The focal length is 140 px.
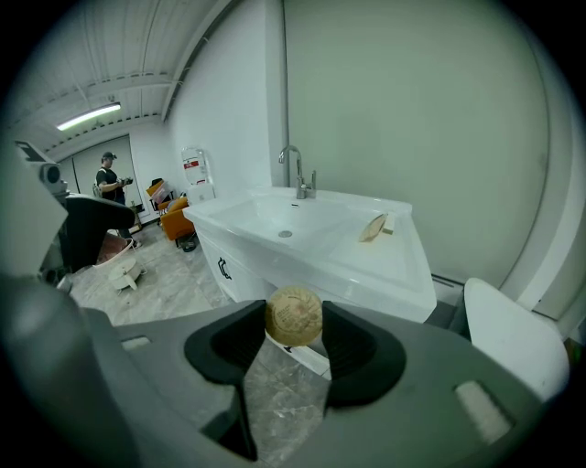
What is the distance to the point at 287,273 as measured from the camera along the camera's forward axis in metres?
0.280

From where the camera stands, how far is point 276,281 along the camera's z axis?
0.332 m

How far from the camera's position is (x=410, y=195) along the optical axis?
510mm

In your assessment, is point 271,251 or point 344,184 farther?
point 344,184

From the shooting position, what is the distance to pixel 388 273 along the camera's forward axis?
21.9cm

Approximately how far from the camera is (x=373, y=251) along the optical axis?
28.7 centimetres

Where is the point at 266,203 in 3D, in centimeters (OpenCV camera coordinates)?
(-14.3, -17.4, 77.0)

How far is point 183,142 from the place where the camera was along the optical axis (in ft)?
5.339

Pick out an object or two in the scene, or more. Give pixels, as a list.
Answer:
- person (109, 182)

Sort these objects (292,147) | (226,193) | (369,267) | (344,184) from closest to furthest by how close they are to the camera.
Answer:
(369,267) < (292,147) < (344,184) < (226,193)

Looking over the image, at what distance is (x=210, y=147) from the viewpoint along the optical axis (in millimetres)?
1163

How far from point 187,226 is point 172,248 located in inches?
17.66

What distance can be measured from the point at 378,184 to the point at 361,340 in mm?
713

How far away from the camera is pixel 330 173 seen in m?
0.720

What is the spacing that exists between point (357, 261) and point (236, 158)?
3.651 feet

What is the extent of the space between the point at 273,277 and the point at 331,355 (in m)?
0.258

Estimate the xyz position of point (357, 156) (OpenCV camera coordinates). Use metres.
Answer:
(0.322, -0.381, 0.595)

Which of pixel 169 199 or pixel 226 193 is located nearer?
pixel 226 193
